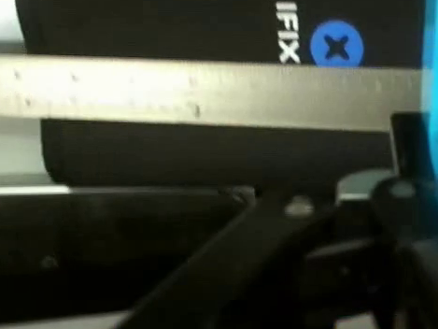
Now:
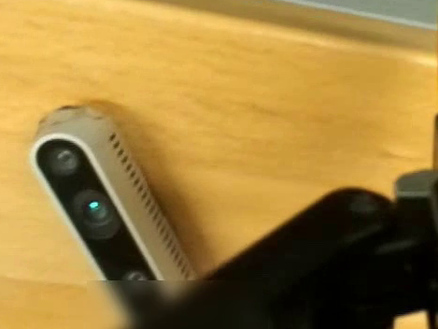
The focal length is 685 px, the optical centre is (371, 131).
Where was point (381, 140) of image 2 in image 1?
out of view
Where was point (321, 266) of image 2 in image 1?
on the gripper
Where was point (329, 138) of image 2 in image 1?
out of view
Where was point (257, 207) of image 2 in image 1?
out of view
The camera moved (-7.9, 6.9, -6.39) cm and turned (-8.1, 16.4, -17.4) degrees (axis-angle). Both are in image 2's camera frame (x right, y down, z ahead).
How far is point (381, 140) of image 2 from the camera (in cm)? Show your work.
In image 1: out of view, so can't triangulate
Depth ≈ 24.4 cm
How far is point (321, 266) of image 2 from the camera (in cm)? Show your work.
In image 1: it moves with the camera, so can't triangulate
Depth ≈ 10.2 cm
